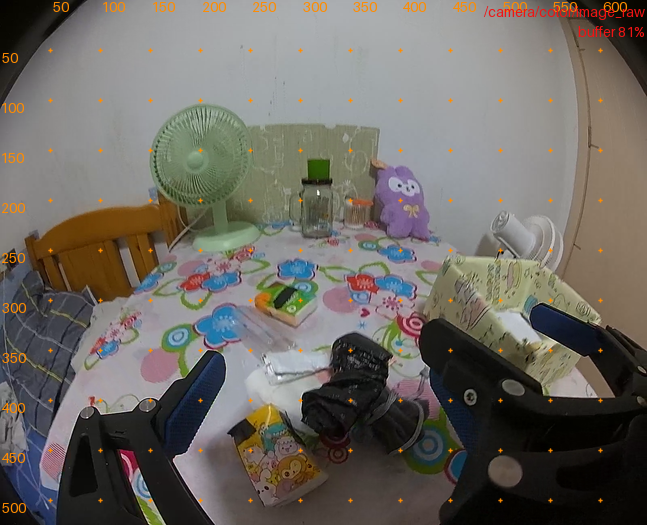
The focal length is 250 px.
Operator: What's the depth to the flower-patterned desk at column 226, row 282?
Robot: The camera sees the flower-patterned desk at column 226, row 282 at a depth of 40.9cm.
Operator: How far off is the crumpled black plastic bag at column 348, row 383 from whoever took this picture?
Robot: The crumpled black plastic bag at column 348, row 383 sits 17.6cm from the camera.
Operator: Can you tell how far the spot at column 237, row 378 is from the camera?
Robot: Relative to the camera, the spot at column 237, row 378 sits at a depth of 23.9cm.
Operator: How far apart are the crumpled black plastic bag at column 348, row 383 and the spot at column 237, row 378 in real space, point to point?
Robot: In the real scene, the crumpled black plastic bag at column 348, row 383 and the spot at column 237, row 378 are separated by 13.0cm, point to point.
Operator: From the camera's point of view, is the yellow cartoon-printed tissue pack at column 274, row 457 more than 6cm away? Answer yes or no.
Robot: yes
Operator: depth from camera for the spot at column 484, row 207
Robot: The distance between the lens and the spot at column 484, row 207 is 74.4cm.
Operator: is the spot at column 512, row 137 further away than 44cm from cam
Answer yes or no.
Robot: yes
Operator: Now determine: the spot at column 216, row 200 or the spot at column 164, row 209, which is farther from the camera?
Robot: Depth comparison of the spot at column 216, row 200 and the spot at column 164, row 209: the farther is the spot at column 164, row 209.
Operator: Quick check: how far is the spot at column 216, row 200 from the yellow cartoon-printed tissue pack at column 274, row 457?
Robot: The Euclidean distance from the spot at column 216, row 200 to the yellow cartoon-printed tissue pack at column 274, row 457 measures 46.5cm.
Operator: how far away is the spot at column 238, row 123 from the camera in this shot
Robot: Seen from the camera, the spot at column 238, row 123 lies at a depth of 37.7cm.
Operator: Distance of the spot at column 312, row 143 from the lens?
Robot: The distance between the lens and the spot at column 312, row 143 is 59.5cm.
